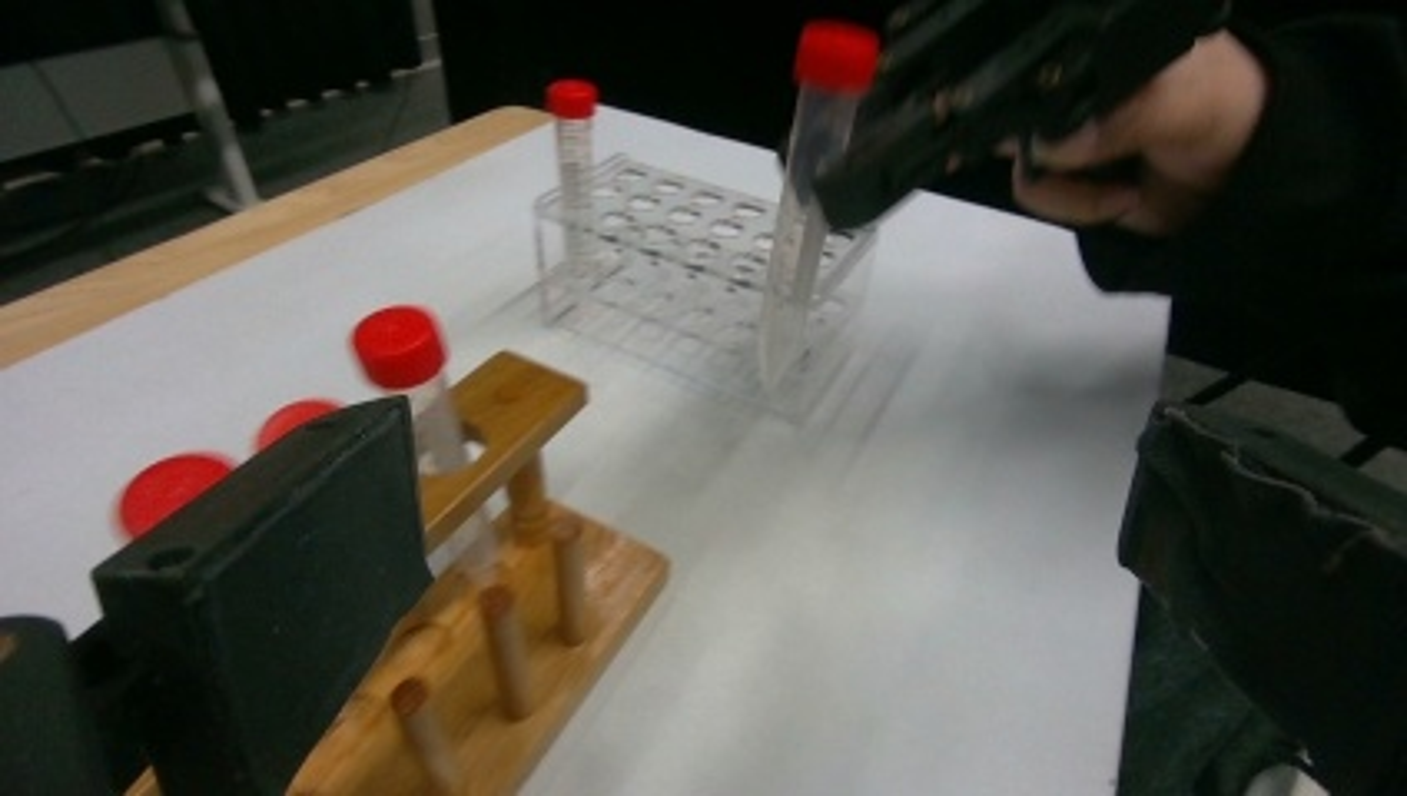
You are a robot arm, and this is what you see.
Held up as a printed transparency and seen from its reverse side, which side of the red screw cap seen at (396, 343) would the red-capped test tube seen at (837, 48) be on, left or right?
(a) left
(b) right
(a)
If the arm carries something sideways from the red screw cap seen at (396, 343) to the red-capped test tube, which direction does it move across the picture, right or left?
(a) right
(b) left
(a)
